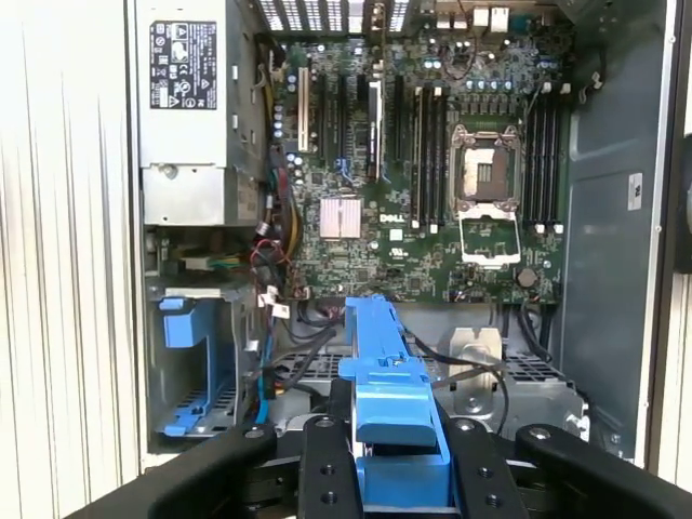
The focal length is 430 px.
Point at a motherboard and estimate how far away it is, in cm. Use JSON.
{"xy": [424, 141], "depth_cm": 46.7}
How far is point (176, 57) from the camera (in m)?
0.319
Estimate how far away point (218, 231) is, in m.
0.445
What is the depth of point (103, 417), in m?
0.525
